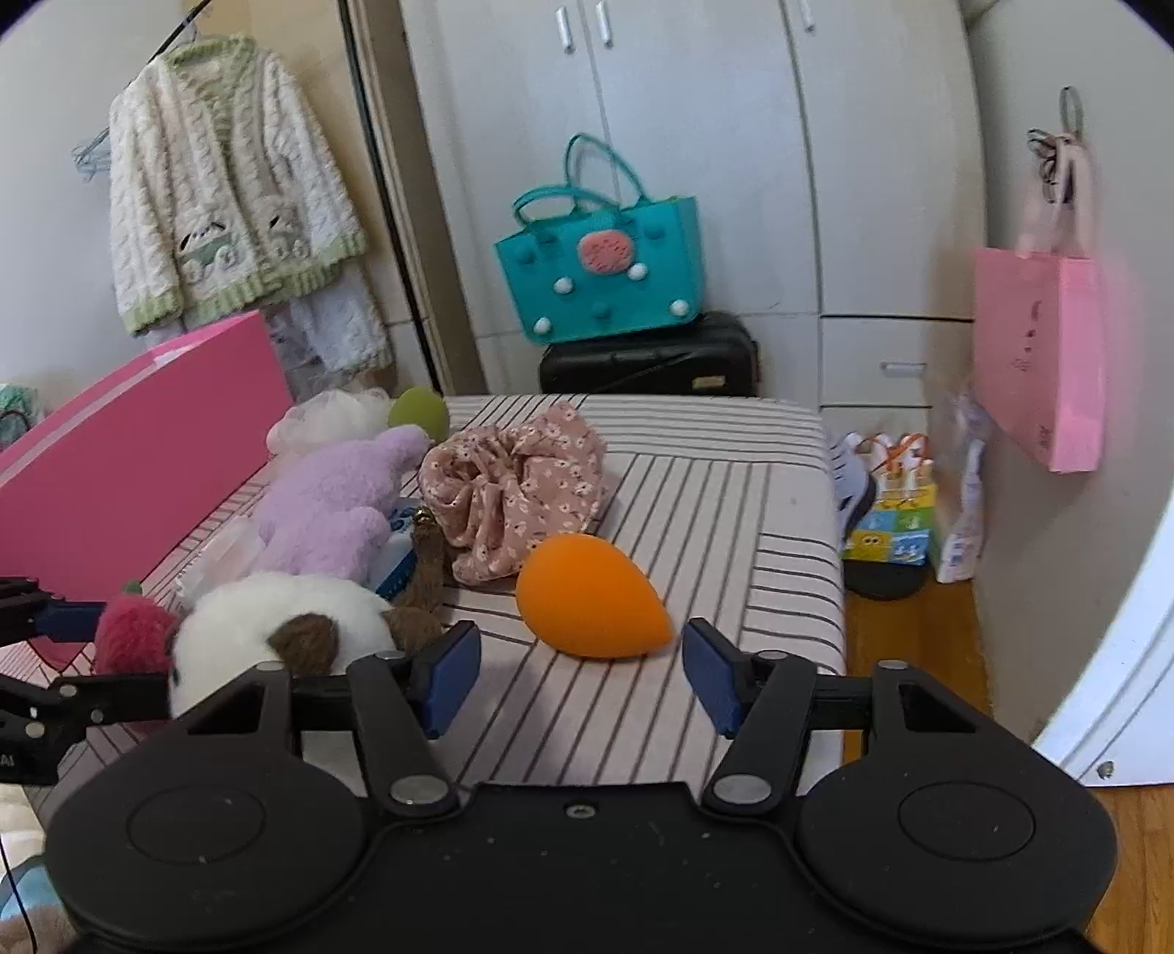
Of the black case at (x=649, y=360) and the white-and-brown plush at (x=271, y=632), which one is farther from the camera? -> The farther one is the black case.
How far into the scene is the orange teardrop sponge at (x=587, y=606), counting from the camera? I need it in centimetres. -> Looks like 17 cm.
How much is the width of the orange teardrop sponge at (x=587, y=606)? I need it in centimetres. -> About 5 cm, judging by the image.
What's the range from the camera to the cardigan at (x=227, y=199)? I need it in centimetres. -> Looks like 78 cm.
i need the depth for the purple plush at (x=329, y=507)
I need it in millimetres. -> Maybe 202 mm.
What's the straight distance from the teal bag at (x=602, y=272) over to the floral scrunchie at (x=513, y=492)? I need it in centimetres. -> I'd say 66 cm.
